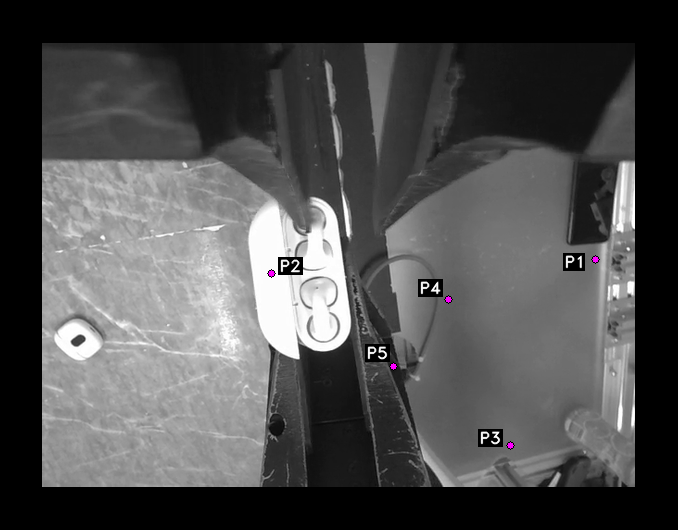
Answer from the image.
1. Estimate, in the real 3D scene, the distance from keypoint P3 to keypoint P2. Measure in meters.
0.705 m
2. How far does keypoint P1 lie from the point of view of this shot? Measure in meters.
0.601 m
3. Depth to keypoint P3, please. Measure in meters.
0.663 m
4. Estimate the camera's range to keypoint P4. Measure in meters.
0.571 m
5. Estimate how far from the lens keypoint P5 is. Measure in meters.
0.198 m
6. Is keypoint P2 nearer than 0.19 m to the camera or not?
yes
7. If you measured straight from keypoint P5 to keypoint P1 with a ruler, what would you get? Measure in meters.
0.576 m
